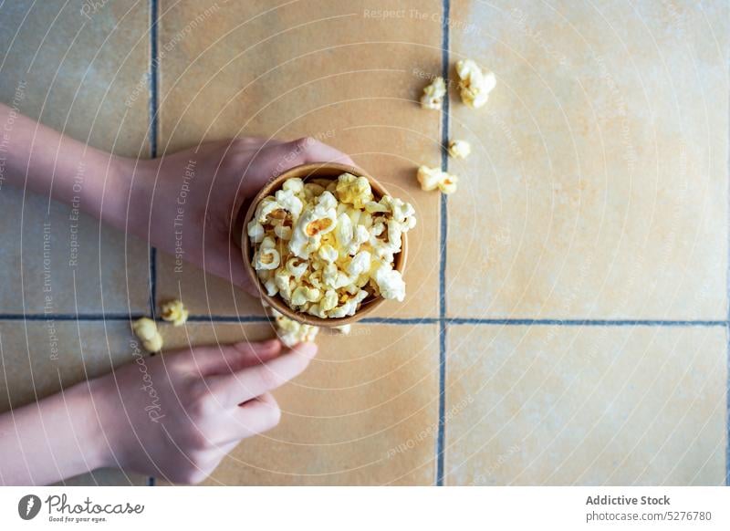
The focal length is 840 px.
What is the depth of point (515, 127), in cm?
55.4
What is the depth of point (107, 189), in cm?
53.9
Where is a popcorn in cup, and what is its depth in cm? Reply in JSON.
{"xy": [327, 244], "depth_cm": 45.6}
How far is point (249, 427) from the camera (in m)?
0.550
